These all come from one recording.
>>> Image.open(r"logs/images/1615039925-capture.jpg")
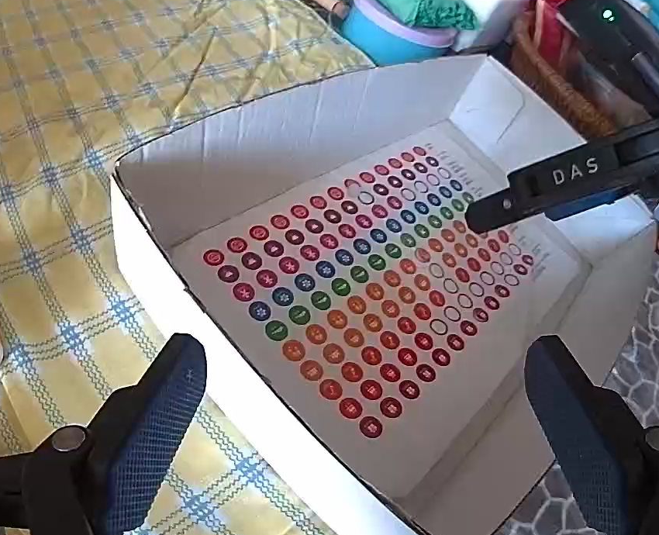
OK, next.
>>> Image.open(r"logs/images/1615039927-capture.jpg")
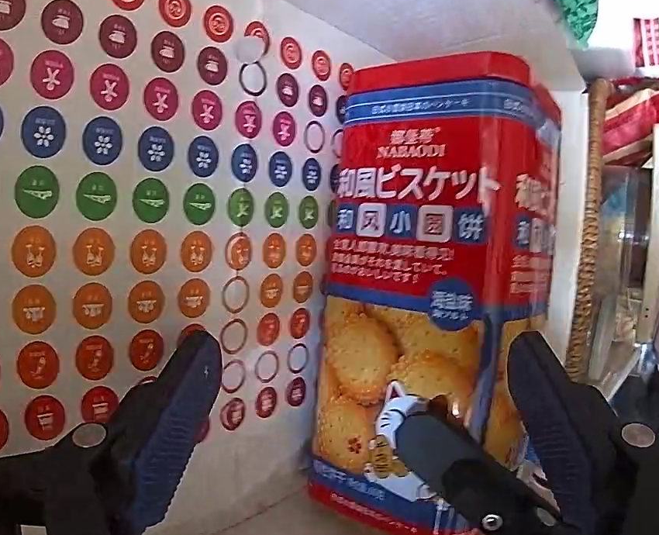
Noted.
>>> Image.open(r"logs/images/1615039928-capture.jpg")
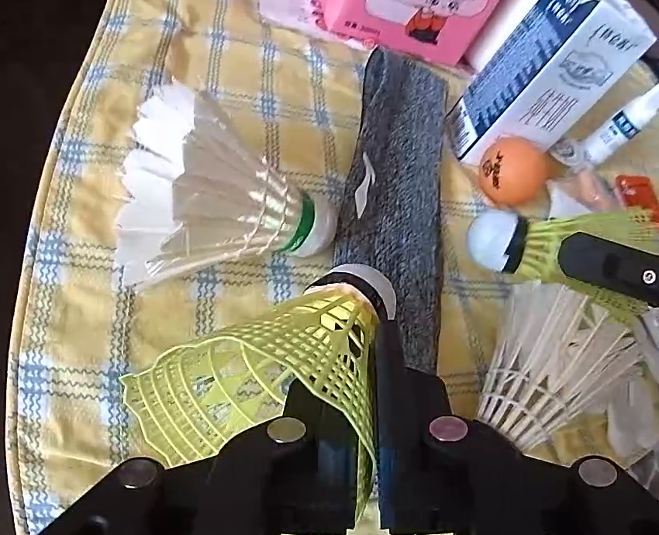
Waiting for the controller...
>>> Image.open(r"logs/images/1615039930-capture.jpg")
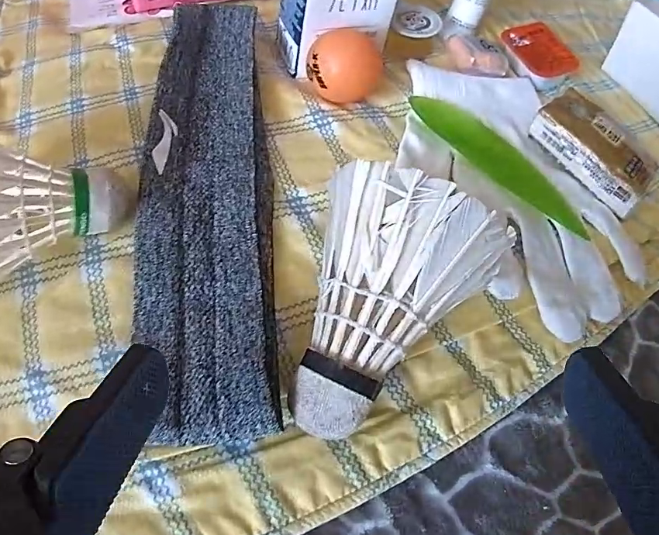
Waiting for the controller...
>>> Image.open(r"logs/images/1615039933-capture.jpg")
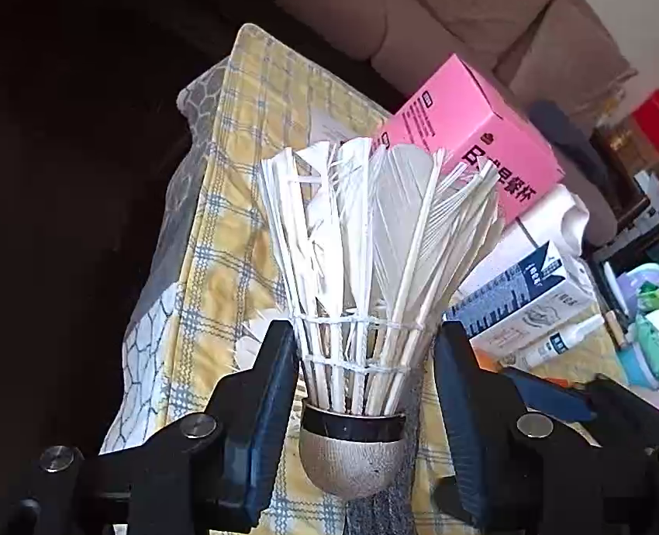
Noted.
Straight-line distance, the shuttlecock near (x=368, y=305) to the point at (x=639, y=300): 104.7 centimetres.
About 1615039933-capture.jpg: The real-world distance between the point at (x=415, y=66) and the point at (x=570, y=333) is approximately 83.0 centimetres.
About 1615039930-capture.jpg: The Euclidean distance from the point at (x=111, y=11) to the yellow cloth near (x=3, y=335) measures 21.9 centimetres.
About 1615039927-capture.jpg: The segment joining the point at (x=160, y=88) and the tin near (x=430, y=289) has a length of 9.5 centimetres.
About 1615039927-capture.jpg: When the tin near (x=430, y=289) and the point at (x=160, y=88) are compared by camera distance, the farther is the tin near (x=430, y=289).
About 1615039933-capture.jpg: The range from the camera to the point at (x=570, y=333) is 42.0 centimetres.
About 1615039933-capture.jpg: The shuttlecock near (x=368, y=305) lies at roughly 10.2 centimetres from the camera.
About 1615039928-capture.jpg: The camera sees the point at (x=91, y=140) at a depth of 17.6 centimetres.
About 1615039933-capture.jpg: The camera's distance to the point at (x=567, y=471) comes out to 6.7 centimetres.
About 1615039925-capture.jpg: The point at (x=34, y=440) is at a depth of 16.5 centimetres.
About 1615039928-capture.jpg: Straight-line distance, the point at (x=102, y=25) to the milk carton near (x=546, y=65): 23.2 centimetres.
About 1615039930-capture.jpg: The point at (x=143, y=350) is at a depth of 10.0 centimetres.
